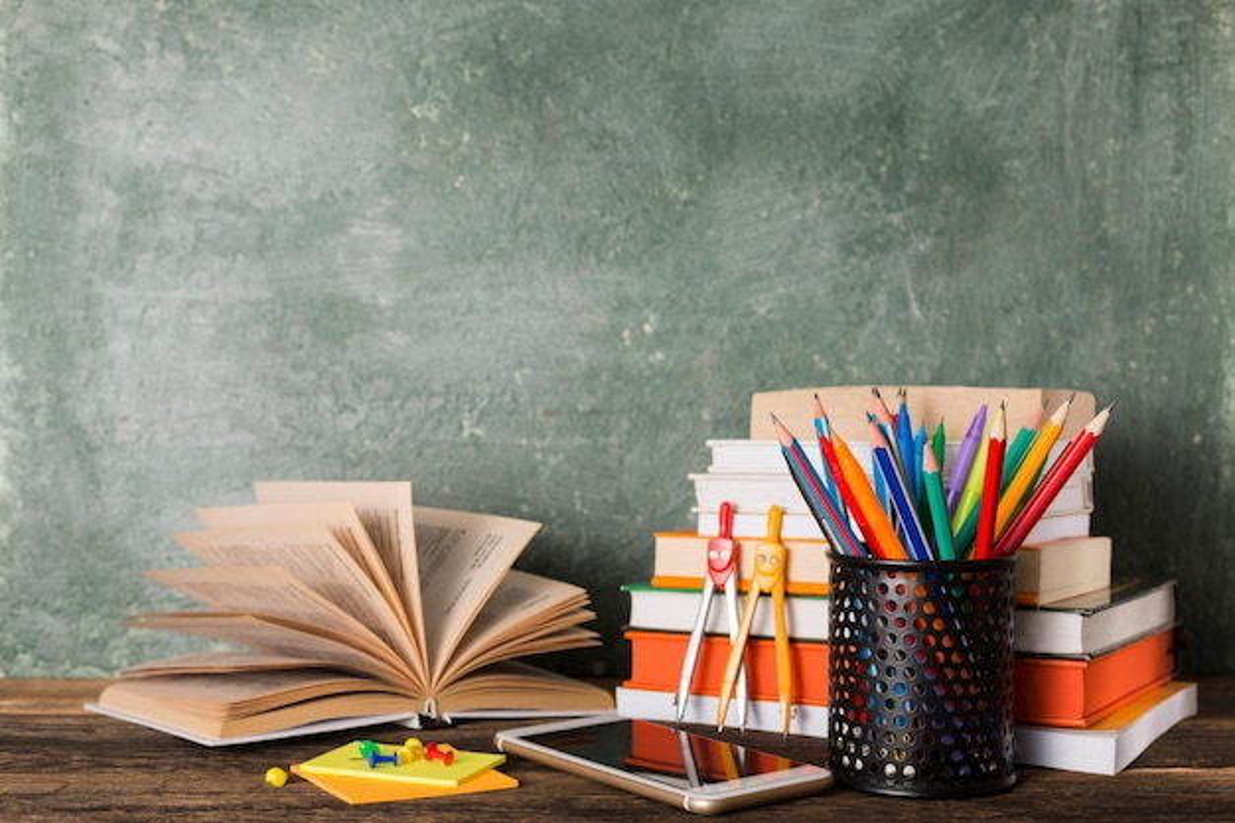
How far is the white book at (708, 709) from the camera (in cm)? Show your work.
Edges: (615, 700), (827, 722)
Real size parallel to the image plane ≈ 16.4 cm
Apparent size = sqrt((827 - 615)^2 + (722 - 700)^2) = 213 px
Focal length ≈ 1390 px
Depth = focal length * real size / apparent size = 1390 * 16.4 / 213 = 107.0 cm
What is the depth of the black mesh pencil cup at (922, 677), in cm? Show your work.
Edges: (920, 562), (920, 798)
Real size parallel to the image plane ≈ 14.8 cm
Apparent size = 798 - 562 = 236 px
Depth = focal length * real size / apparent size = 1390 * 14.8 / 236 = 87.2 cm
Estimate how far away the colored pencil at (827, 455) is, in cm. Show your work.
Edges: (814, 394), (841, 519)
Real size parallel to the image plane ≈ 8.5 cm
Apparent size = sqrt((841 - 814)^2 + (519 - 394)^2) = 128 px
Depth = focal length * real size / apparent size = 1390 * 8.5 / 128 = 92.3 cm
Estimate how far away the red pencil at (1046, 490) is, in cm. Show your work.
Edges: (1110, 405), (1000, 557)
Real size parallel to the image plane ≈ 12.1 cm
Apparent size = sqrt((1110 - 1000)^2 + (557 - 405)^2) = 188 px
Depth = focal length * real size / apparent size = 1390 * 12.1 / 188 = 89.5 cm
